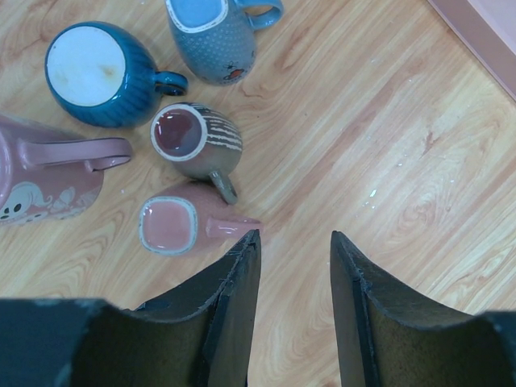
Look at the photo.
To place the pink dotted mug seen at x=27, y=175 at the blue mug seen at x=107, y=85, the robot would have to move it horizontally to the right in the image.
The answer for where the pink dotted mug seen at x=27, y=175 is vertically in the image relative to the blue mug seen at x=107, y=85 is down.
